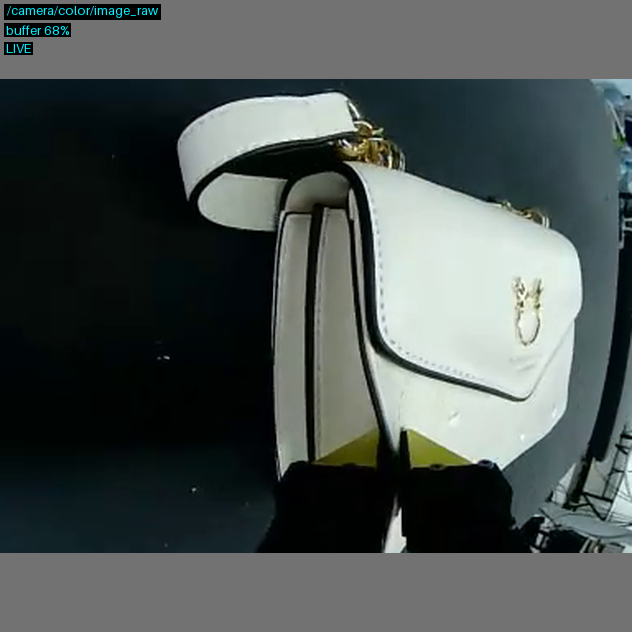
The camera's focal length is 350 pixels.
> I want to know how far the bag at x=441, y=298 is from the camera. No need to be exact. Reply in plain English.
Somewhere near 11 cm.
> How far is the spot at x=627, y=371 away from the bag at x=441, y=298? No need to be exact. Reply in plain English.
Straight line: 107 cm.
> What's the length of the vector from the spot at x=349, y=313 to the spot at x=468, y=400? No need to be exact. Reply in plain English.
Roughly 6 cm.
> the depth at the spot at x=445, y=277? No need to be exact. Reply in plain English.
The depth is 11 cm.
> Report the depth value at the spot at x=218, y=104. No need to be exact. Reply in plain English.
The spot at x=218, y=104 sits about 11 cm away.
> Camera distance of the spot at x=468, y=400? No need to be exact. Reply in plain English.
It's roughly 12 cm from the lens.
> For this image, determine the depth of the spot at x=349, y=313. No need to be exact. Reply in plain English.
The camera is 11 cm from the spot at x=349, y=313.
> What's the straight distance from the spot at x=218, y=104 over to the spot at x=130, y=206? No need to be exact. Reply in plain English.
Around 5 cm, point to point.
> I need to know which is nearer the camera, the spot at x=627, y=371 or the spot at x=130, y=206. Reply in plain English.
Should be the spot at x=130, y=206.
